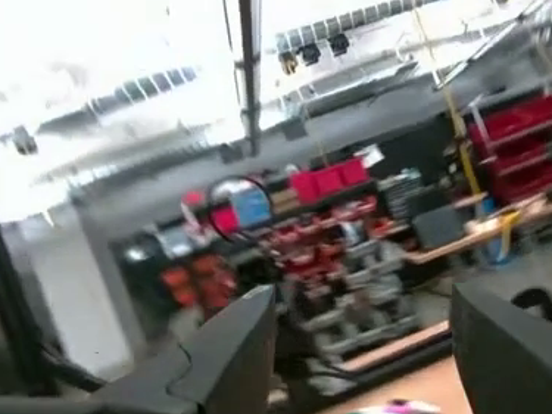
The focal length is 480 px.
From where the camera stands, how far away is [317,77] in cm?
451.1

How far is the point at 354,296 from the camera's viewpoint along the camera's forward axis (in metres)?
2.38

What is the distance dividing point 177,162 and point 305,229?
2.76 metres

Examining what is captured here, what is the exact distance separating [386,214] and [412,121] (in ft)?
8.58

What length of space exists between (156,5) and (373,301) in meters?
2.53

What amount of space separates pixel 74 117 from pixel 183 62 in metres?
1.02

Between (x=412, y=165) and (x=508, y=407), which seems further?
(x=412, y=165)

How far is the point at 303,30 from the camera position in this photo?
414.0 cm

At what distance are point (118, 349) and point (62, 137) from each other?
2.02 m

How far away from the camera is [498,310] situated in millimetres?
85

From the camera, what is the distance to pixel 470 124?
4631mm

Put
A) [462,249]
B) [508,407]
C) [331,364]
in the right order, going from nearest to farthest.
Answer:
[508,407], [331,364], [462,249]

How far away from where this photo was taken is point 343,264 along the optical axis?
92.87 inches

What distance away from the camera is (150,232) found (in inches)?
185.69

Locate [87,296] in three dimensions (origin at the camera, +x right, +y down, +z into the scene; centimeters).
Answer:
(-178.1, 85.6, 464.6)

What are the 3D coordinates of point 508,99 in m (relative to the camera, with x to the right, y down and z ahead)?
(2.367, -1.095, 4.698)

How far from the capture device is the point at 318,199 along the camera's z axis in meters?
2.35

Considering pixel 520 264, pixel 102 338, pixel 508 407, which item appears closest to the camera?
pixel 508 407

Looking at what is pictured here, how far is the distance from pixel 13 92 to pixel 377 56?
3134mm

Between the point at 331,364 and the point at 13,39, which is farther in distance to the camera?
the point at 13,39

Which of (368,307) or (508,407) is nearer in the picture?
(508,407)

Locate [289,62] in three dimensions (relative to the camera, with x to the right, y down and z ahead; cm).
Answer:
(13.0, -132.3, 441.9)

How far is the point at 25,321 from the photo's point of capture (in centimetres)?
72.6
